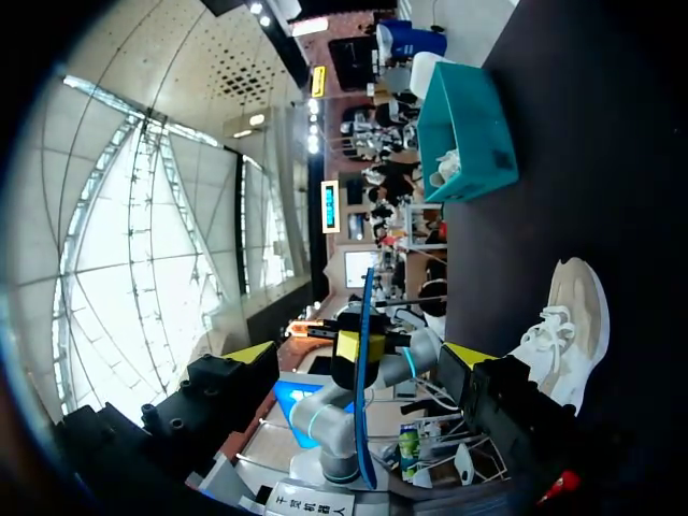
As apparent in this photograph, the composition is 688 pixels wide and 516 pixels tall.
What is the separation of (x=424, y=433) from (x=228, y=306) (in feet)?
15.844

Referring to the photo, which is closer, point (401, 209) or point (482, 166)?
point (482, 166)

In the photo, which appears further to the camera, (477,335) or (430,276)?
(430,276)

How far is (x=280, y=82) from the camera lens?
14.734 ft

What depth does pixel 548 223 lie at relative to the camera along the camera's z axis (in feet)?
0.943

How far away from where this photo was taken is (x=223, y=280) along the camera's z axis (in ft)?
15.325

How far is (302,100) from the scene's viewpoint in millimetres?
5365

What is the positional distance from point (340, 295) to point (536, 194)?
6.993m

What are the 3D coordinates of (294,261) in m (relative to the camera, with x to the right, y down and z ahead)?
(-2.011, -0.086, 6.834)

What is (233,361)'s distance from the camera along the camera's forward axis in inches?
2.85

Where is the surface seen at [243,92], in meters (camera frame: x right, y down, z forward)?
(-3.063, -4.552, 4.136)

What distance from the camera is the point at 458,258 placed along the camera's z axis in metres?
0.814

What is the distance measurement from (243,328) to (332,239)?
3.708m

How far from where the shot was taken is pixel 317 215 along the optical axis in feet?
22.476

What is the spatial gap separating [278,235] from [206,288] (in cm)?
273.9

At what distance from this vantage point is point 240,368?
0.229 ft

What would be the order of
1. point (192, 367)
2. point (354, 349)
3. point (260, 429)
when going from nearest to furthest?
point (192, 367)
point (354, 349)
point (260, 429)

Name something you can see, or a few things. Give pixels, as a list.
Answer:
- insole (367,312)
